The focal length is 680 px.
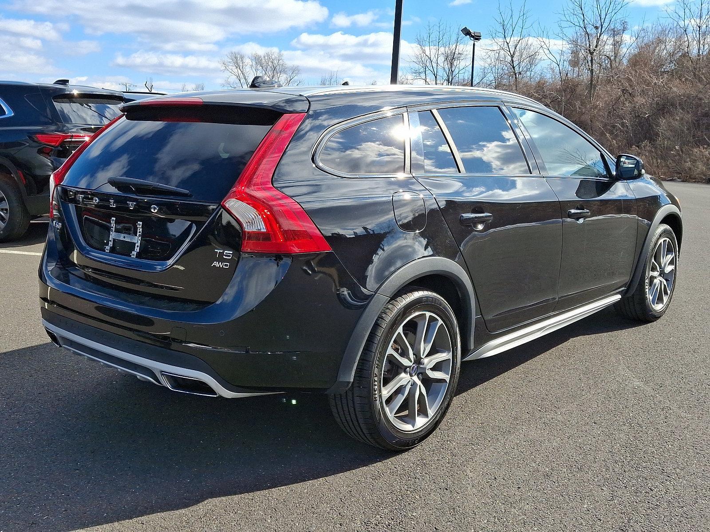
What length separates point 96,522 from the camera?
2.65 m

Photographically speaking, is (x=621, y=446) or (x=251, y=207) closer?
(x=251, y=207)

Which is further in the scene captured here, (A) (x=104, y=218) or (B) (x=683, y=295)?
(B) (x=683, y=295)

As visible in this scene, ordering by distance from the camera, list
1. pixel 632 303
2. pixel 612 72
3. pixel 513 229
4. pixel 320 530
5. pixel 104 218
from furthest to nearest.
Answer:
pixel 612 72 → pixel 632 303 → pixel 513 229 → pixel 104 218 → pixel 320 530

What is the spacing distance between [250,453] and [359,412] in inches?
23.5

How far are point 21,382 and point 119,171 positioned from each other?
5.26 ft

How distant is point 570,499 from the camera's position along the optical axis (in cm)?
288

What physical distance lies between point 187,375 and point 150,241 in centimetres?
63

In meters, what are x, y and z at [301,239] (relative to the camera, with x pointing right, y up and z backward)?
(-0.22, 0.11, -2.79)

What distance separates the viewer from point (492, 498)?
2.88 m

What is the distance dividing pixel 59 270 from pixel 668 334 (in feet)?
14.1

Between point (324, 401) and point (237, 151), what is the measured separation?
162cm

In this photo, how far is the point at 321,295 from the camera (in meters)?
2.84

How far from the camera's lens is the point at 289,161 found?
2912 millimetres

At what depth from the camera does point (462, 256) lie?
344 cm

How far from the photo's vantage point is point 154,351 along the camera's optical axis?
2.89 meters

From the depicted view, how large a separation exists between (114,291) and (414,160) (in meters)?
1.57

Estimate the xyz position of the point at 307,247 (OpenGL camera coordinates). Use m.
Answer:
(-0.20, 0.08, -2.79)

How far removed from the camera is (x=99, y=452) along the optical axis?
3207 millimetres

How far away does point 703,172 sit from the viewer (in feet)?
74.6

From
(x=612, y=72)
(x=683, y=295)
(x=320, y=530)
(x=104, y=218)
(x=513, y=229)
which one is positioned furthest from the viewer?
(x=612, y=72)

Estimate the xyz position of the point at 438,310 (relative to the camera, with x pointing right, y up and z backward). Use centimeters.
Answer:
(41, -22, -337)
